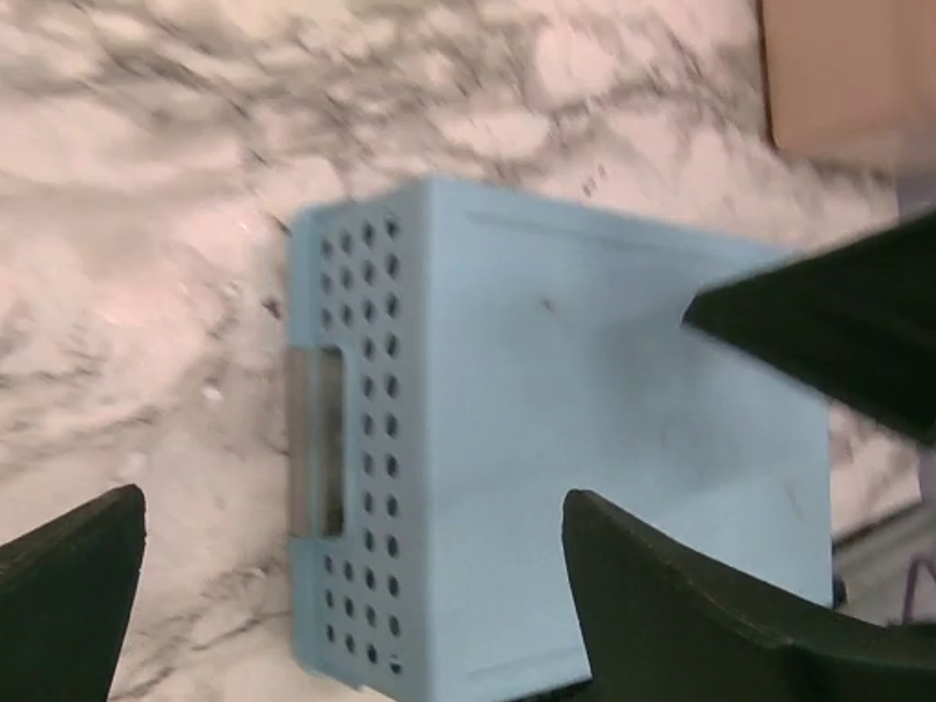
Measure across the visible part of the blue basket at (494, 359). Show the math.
Real size ≈ 18.6 cm
Edges: (554, 201), (563, 682)
Apparent size = √((563 - 554)² + (682 - 201)²) = 481 px
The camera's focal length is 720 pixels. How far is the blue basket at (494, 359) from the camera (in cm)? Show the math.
Distance from the camera = focal length × real size / apparent size = 720 × 18.6 / 481 = 27.8 cm
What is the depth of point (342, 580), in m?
0.287
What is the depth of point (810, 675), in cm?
6.4
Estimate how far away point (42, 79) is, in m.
0.258
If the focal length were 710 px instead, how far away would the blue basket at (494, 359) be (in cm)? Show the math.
Distance from the camera = focal length × real size / apparent size = 710 × 18.6 / 481 = 27.5 cm
